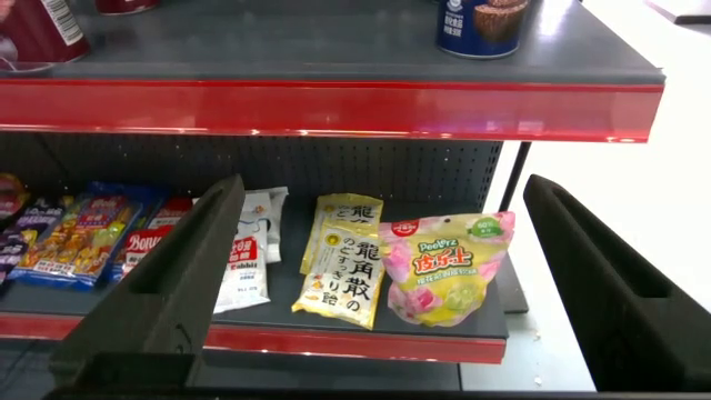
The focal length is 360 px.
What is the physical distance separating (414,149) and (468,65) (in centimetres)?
41.7

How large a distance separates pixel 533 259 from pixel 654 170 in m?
0.782

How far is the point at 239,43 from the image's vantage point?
0.311 meters

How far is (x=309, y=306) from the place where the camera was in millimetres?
584

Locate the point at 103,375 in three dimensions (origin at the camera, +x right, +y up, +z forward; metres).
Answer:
(-0.043, -0.029, 0.062)

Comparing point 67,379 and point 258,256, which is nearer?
point 67,379

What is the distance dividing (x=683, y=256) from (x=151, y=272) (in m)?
1.681

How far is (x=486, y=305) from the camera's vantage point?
595mm

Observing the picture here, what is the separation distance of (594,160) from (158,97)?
1.752 m

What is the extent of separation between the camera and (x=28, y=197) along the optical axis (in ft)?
2.614

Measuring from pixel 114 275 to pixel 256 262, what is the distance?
10.48 inches

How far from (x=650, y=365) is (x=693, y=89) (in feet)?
8.178

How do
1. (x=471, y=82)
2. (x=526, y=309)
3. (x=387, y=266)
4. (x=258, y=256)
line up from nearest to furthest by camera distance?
(x=471, y=82) → (x=387, y=266) → (x=258, y=256) → (x=526, y=309)

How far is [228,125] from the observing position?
27.1 cm

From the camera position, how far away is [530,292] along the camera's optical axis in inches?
45.01

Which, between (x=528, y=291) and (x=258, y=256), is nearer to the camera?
(x=258, y=256)

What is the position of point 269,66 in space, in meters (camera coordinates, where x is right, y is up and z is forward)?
(-0.065, 0.101, 0.272)

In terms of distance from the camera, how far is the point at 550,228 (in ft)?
0.354

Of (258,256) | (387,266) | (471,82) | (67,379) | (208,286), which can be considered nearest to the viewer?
(67,379)

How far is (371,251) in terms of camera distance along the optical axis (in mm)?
648

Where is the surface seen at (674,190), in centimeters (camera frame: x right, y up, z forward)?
(126.4, 4.2, 145.5)

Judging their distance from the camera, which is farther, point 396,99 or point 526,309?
point 526,309

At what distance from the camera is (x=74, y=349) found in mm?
64
